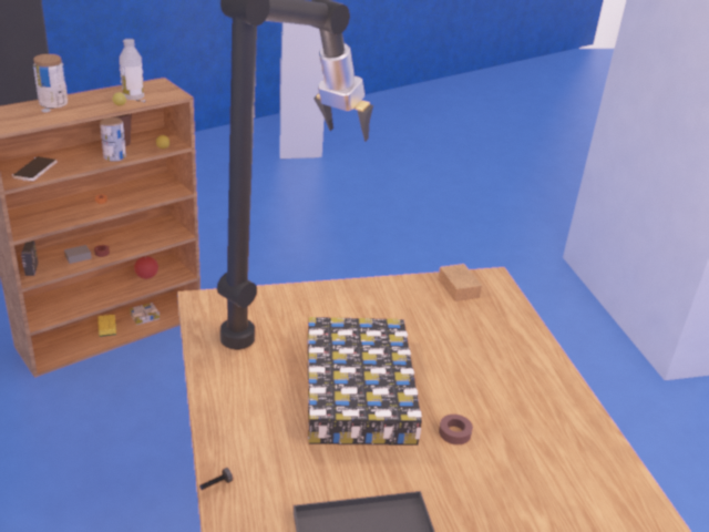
Camera distance of the box at <460, 283> in m? Round it. Leave out the unit.
1.8

Is the gap between the camera and pixel <239, 241> smaller than 2.4 metres? Yes or no?
yes

What's the camera's distance to pixel <368, 397> in m? Round it. Leave out the unit.
1.4

